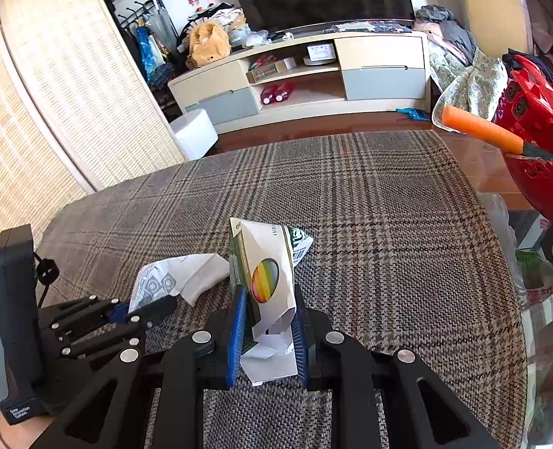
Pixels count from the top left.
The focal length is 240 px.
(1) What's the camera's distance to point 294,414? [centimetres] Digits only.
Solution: 11.2
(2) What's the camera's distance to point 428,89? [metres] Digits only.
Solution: 0.923
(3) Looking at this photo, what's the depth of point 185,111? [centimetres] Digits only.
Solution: 132.0
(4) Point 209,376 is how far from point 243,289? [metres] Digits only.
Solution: 0.052
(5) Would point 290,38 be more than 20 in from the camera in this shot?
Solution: yes
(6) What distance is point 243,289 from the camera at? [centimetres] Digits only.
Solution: 11.1
